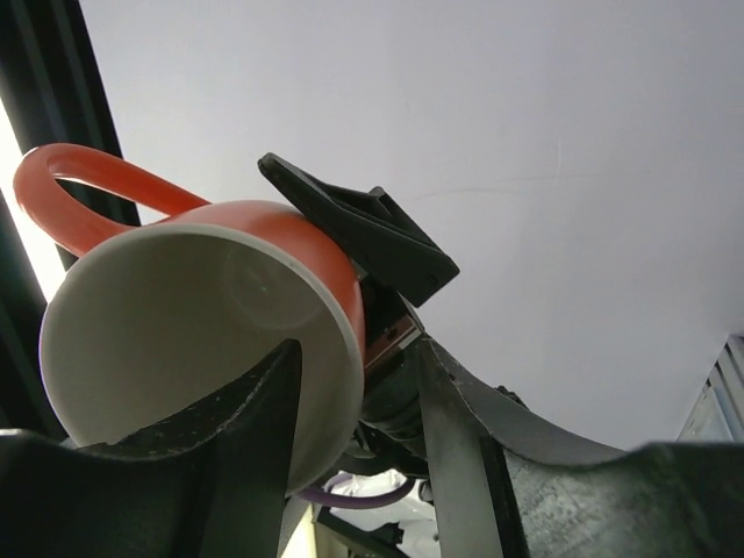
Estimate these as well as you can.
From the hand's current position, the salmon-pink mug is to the left.
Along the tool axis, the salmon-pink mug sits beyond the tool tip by 1.2 cm.
